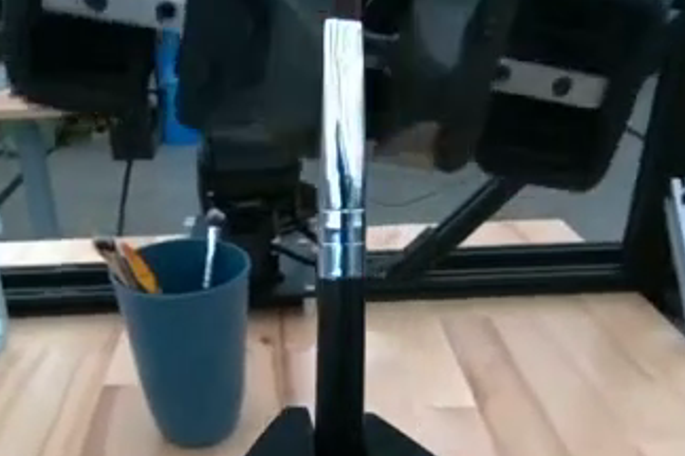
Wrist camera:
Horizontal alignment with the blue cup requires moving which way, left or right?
Left.
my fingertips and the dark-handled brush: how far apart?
1.3 inches.
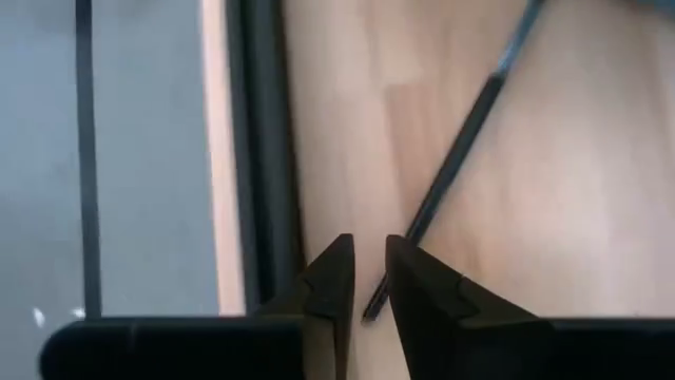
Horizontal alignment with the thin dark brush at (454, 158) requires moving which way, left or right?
Right.
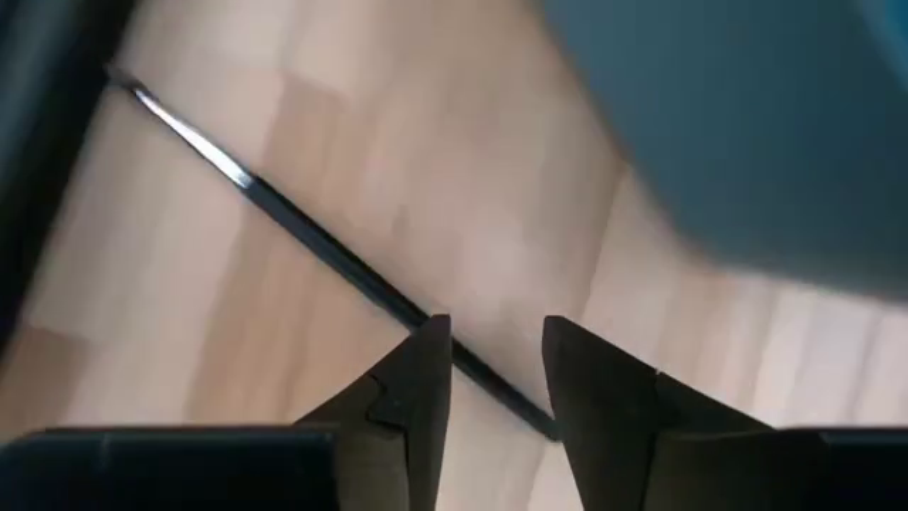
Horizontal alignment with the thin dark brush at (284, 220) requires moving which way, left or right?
Left.
